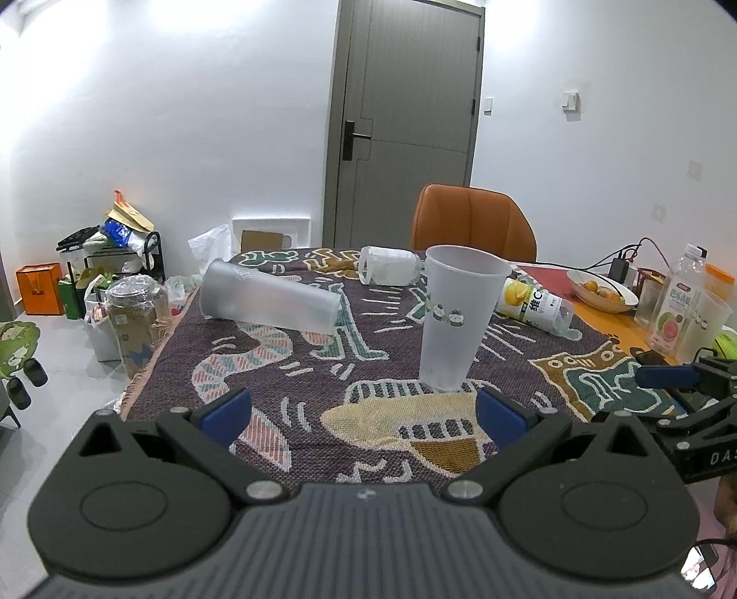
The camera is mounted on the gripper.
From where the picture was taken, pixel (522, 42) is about 118.9 cm away.
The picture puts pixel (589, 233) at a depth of 106.1 cm.
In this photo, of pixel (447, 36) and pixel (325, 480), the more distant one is pixel (447, 36).
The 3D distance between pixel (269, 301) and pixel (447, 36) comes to 201.1 cm.
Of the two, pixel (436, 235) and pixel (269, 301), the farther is pixel (436, 235).
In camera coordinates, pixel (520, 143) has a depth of 141.0 cm.
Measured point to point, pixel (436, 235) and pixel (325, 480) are 88.2 cm apart.
